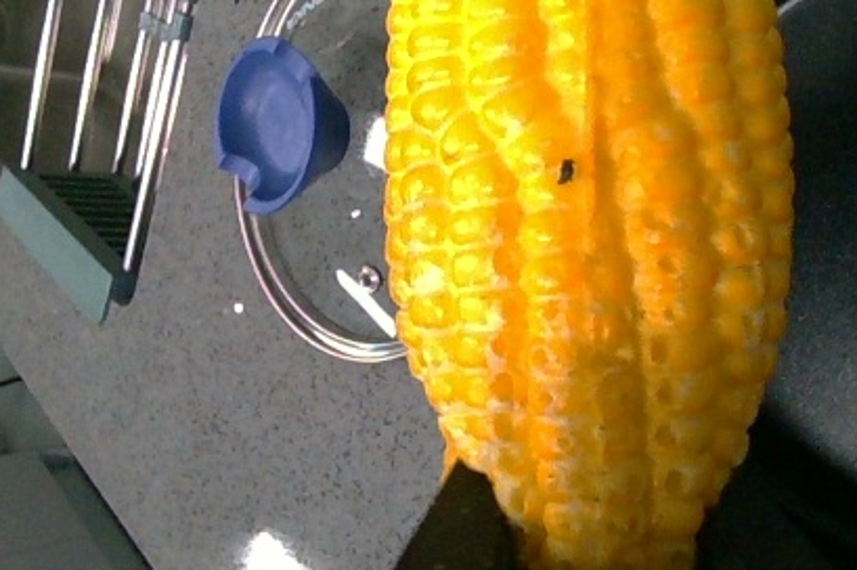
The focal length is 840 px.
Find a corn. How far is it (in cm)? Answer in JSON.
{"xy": [589, 214], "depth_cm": 7.3}
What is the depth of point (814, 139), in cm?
21.4
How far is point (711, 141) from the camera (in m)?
0.076
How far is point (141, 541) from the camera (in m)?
0.467
